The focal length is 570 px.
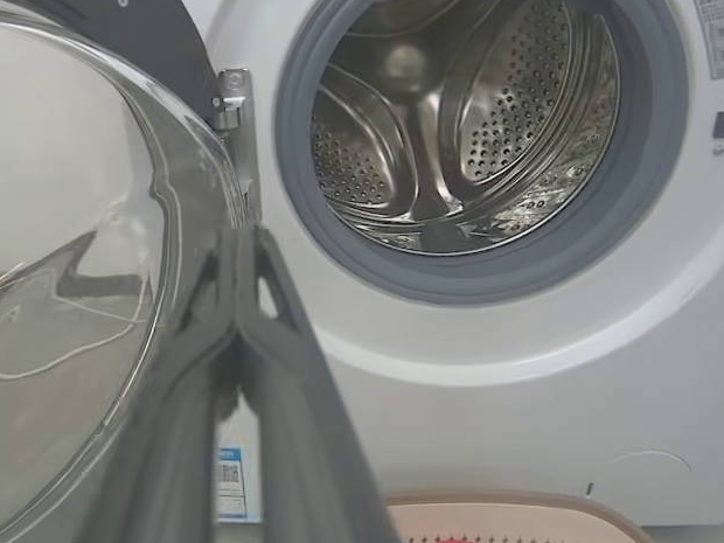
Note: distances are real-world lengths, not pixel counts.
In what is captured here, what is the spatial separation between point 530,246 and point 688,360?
7.11 inches

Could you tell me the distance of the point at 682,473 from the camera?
2.216 ft

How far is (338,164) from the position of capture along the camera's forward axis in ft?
2.875

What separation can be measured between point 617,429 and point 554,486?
94 mm

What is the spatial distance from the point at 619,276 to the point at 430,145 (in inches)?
15.71

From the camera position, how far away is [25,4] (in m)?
0.250

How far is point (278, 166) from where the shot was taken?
49.9 cm

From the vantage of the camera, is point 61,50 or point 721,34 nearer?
point 61,50

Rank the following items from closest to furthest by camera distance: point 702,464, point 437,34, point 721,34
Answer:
point 721,34
point 702,464
point 437,34

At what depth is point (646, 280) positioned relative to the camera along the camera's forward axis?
1.883 ft

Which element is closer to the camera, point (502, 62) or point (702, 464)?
point (702, 464)

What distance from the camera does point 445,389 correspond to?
59.8cm

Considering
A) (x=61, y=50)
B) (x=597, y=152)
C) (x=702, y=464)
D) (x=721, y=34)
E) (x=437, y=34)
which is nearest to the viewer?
(x=61, y=50)

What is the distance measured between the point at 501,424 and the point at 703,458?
21.9 cm

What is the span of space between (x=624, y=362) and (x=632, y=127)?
0.221 metres

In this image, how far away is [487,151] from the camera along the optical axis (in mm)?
895

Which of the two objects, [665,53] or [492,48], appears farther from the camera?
[492,48]

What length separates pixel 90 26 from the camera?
0.288 metres

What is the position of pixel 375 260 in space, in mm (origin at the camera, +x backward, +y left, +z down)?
(-555, -11, -10)

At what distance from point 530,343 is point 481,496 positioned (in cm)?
15.2

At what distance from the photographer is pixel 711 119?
0.506 meters

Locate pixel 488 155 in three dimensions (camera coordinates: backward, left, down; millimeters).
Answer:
(-897, -189, -177)

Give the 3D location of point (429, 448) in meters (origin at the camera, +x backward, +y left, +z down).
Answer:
(-0.636, -0.066, 0.182)
